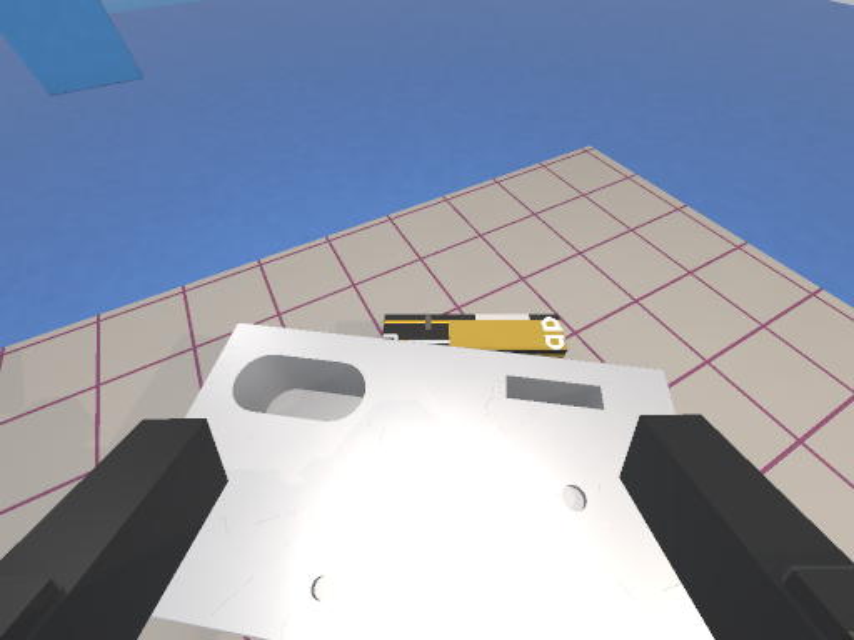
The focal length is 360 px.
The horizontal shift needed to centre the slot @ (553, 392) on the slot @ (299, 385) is 0.108 metres.
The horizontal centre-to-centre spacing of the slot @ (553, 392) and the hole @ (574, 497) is 0.040 metres.
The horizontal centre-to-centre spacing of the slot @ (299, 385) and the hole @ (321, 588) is 0.073 metres.
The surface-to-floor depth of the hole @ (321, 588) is 0.004 metres.
